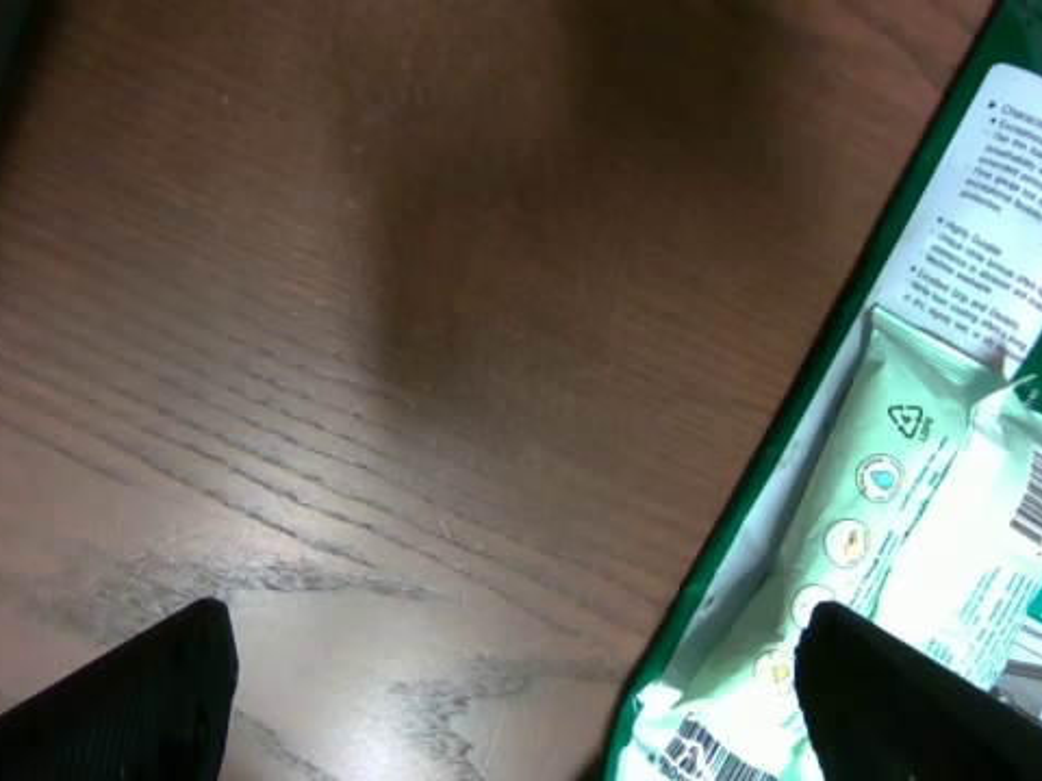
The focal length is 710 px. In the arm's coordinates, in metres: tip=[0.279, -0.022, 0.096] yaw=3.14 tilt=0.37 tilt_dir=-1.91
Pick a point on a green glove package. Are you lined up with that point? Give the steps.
Green glove package: at (1030, 272)
Where the gripper would land: (458, 471)
Gap right in the image ≈ 0.160 m
Gap up in the image ≈ 0.058 m
Image right, in the arm's axes = (cos(yaw), sin(yaw)) = (cos(3.14), sin(3.14)) = (-1.000, 0.002)
Image up, in the arm's axes = (-sin(yaw), cos(yaw)) = (-0.002, -1.000)
Move = gap right * image right + gap up * image up = 0.160 * (-1.000, 0.002) + 0.058 * (-0.002, -1.000) = (-0.160, -0.058) m
Target = tip + move = (0.279, -0.022) + (-0.160, -0.058) = (0.119, -0.080) m
Distance to move = sqrt((-0.160)^2 + (-0.058)^2) = 0.170 m
Lined up (within 0.02 m)? 0.170 >= 0.02, so no
